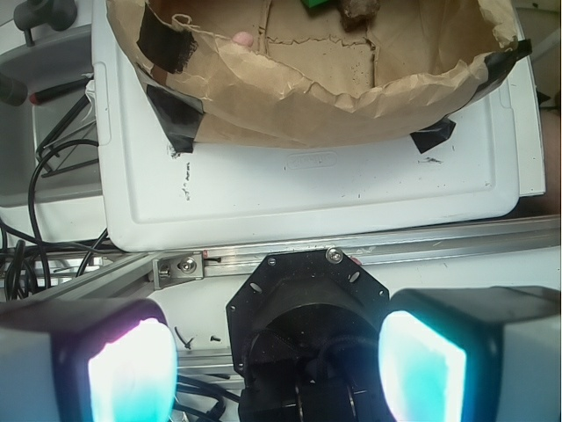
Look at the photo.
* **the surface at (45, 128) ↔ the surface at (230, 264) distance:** 29.2 centimeters
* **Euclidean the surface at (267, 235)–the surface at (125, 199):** 15.0 centimeters
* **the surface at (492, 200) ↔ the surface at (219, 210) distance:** 27.2 centimeters
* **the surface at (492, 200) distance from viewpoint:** 27.4 centimeters
